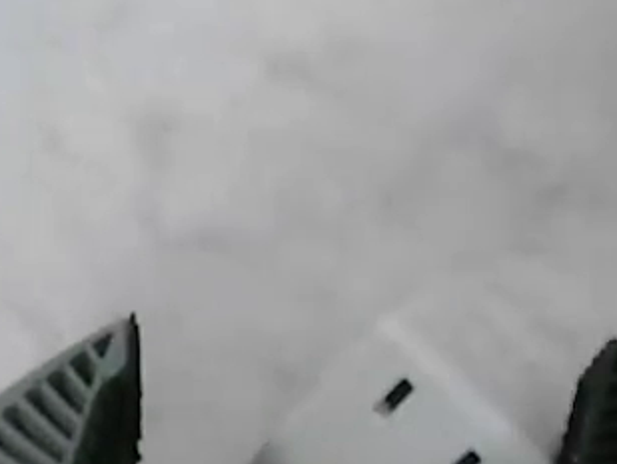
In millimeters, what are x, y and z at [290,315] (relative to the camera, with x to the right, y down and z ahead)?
(-3, 14, 152)

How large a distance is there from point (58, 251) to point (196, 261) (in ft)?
0.102

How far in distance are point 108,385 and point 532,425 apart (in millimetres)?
65

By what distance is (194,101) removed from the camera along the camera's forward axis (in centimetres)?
15.1

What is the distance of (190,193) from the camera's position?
0.509 ft

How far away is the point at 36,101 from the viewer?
16.5 cm

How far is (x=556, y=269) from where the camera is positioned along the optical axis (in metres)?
0.133

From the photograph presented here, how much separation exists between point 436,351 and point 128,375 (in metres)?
0.050

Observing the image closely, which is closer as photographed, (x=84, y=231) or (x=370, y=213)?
(x=370, y=213)

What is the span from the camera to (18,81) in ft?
0.543

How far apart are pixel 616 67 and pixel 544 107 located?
1.0cm

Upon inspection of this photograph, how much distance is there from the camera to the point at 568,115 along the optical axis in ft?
0.421

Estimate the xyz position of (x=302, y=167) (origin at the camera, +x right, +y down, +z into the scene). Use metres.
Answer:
(-0.001, -0.010, 0.146)

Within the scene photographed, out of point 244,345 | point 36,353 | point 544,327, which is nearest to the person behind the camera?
point 544,327

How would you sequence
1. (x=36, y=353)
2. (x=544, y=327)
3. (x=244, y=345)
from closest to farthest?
1. (x=544, y=327)
2. (x=244, y=345)
3. (x=36, y=353)

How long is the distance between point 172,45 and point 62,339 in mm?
63

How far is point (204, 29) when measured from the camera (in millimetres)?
147

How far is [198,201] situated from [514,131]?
0.054 m

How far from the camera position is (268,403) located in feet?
0.517

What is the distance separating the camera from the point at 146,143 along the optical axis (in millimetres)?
157

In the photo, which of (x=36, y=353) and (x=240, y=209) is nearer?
(x=240, y=209)

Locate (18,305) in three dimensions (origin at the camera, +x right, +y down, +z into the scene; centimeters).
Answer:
(-5.8, 1.5, 17.7)

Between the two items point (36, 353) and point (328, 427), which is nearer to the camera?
point (328, 427)
